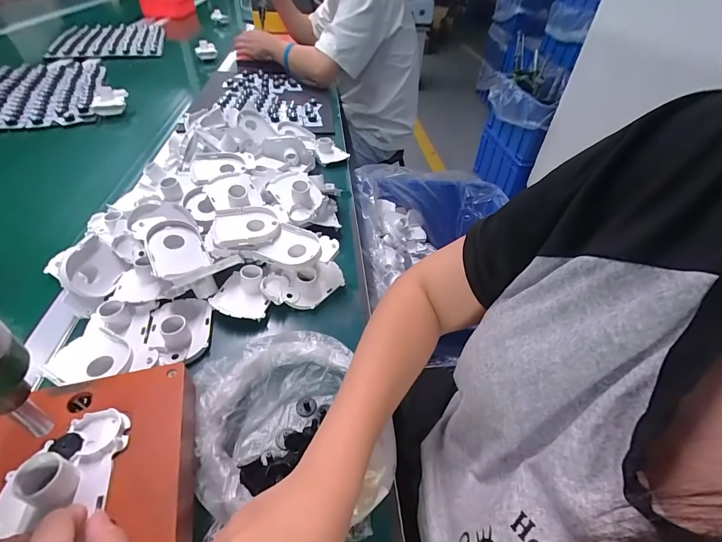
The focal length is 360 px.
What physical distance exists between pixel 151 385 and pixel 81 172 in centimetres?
79.1

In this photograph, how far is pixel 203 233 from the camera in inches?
19.76

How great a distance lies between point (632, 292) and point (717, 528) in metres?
0.114

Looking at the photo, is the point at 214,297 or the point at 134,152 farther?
the point at 134,152

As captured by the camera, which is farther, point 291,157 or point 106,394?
point 291,157

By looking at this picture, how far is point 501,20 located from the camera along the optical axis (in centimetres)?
202.8

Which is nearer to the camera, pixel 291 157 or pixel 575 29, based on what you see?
pixel 291 157

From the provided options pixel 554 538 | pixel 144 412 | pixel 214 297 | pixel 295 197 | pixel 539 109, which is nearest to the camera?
pixel 554 538

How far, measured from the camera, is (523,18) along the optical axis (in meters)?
1.740

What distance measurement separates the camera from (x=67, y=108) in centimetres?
81.7

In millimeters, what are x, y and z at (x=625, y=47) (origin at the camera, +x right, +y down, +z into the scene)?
(865, -728, 1183)

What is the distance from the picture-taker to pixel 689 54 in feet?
3.895

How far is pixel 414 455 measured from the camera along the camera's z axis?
52.1 cm

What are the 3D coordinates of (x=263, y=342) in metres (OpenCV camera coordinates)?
(-0.102, 0.075, 0.379)

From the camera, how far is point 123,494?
0.808ft

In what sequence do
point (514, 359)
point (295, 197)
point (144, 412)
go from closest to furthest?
point (514, 359) → point (144, 412) → point (295, 197)

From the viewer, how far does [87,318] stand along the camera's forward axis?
0.418m

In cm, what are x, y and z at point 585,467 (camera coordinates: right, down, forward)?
(12.0, 10.5, 19.4)

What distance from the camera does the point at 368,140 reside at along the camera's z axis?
49.19 inches

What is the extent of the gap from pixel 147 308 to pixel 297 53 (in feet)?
2.797

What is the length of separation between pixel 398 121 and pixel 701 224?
46.24 inches

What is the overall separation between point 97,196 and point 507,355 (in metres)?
1.011

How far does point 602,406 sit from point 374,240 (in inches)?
23.38
